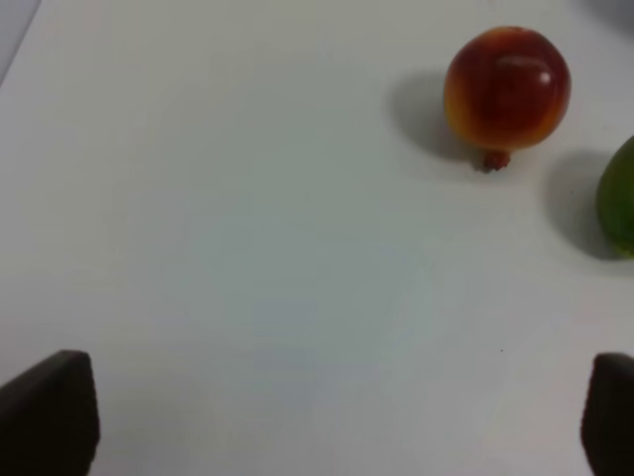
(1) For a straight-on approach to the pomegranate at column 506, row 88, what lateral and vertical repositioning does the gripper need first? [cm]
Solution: 11.1 right, then 1.7 up
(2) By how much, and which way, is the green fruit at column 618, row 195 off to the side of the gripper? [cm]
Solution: 17.3 right
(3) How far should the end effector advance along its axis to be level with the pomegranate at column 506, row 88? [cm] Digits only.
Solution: 27.5
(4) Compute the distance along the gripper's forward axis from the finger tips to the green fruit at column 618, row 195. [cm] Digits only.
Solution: 23.7
